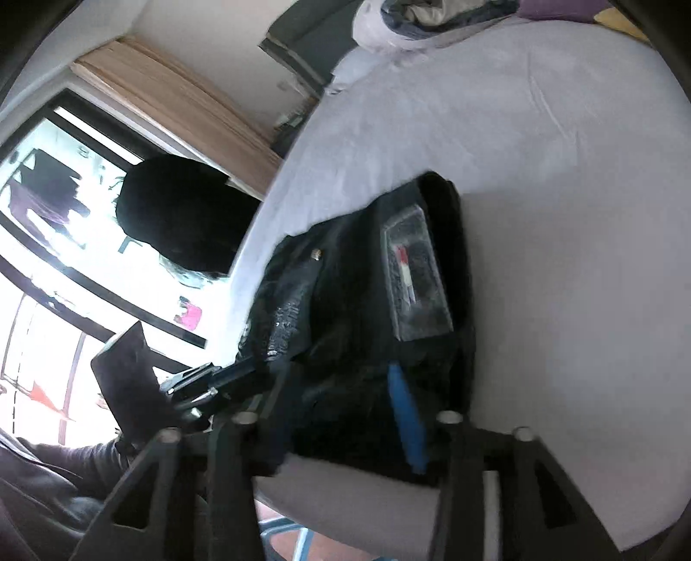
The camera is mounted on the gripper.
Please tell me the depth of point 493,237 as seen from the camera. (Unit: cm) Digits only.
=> 18
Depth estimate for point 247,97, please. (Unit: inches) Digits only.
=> 66
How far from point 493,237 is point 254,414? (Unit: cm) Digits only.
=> 20
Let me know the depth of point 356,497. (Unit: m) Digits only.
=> 0.15
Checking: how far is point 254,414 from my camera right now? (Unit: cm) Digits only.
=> 8
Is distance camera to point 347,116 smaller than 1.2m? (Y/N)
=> Y
